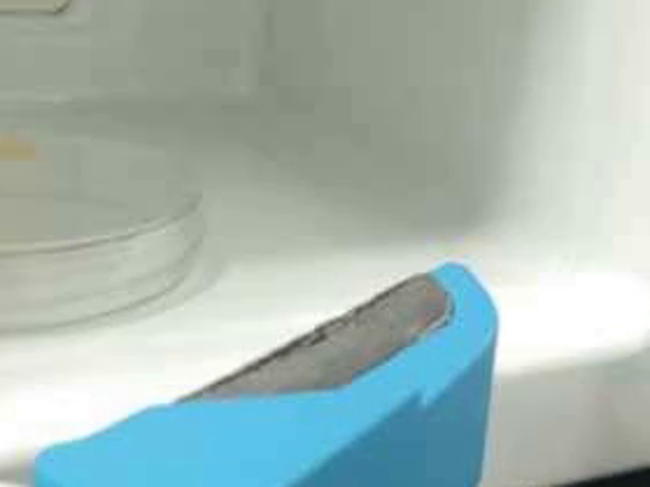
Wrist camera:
<question>What distance separates the point at (634, 376) from the camera, in cm? Leave out the unit.</question>
<answer>23.4</answer>
<question>What distance separates the point at (17, 52) from the camera, in cm? Leave out the unit.</question>
<answer>40.1</answer>
<question>What distance separates the point at (68, 99) from the camera, in cm? Leave out the unit.</question>
<answer>41.1</answer>
<question>What distance separates the point at (31, 378) from the camera, in cm? Leave out the unit.</question>
<answer>21.1</answer>
<question>What distance separates the point at (66, 427) from the camera, in cm? Leave out the unit.</question>
<answer>19.5</answer>
<question>What distance separates the point at (12, 292) from the camera, in cm? Leave out the unit.</question>
<answer>22.4</answer>
